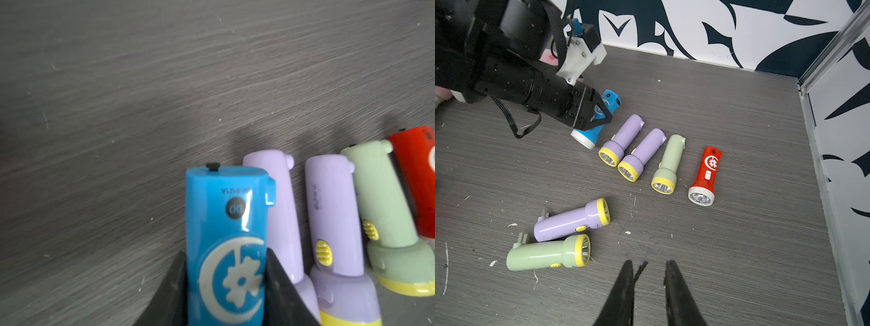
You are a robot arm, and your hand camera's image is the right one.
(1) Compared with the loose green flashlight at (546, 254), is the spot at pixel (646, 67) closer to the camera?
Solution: no
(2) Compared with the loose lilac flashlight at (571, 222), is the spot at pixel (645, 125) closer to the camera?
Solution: no
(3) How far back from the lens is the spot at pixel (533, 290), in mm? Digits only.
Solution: 295
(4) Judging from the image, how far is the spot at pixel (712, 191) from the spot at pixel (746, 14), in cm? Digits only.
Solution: 44.6
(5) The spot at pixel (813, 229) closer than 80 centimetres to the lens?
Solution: yes
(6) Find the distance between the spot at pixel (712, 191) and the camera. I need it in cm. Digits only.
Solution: 32.0
